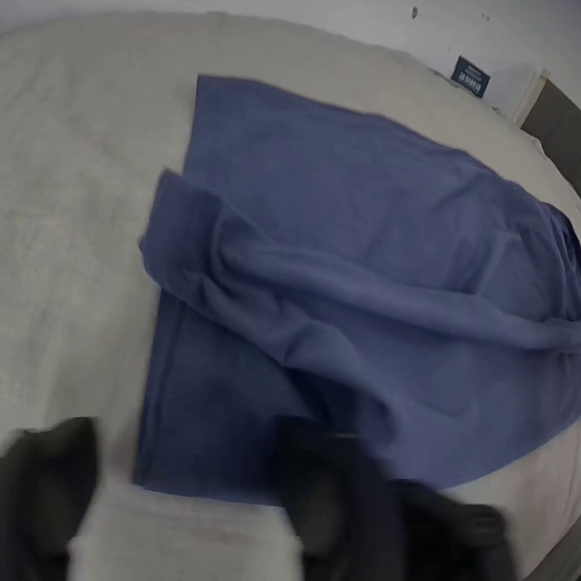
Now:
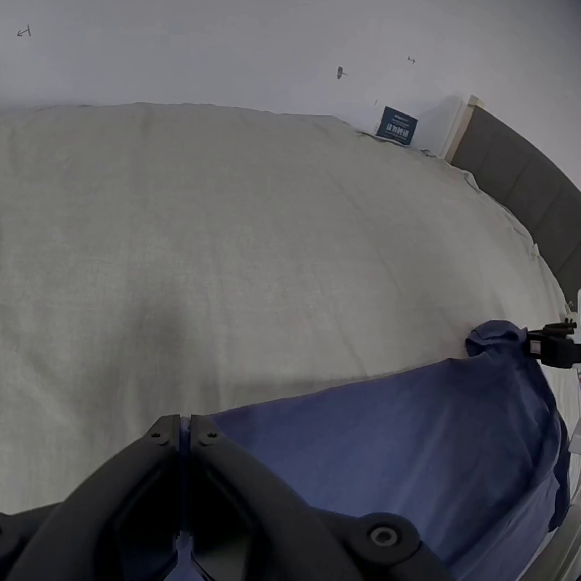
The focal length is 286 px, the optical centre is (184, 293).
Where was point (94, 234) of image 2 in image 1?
[175, 74]
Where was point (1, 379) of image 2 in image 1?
[64, 165]
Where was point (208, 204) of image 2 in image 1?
[287, 70]
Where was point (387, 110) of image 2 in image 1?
[461, 60]
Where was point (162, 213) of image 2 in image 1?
[242, 68]
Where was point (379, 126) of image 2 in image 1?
[452, 73]
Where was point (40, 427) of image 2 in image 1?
[99, 201]
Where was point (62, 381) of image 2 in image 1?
[133, 163]
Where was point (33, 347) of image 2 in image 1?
[104, 141]
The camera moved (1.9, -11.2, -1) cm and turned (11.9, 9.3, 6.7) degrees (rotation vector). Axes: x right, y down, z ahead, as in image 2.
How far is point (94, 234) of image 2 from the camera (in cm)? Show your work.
Match in image 1: (175, 74)
Lens distortion: too large to triangulate
Estimated depth ~ 29.7 cm
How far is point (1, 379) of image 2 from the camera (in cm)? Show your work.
Match in image 1: (64, 165)
Lens distortion: too large to triangulate
Estimated depth ~ 19.3 cm
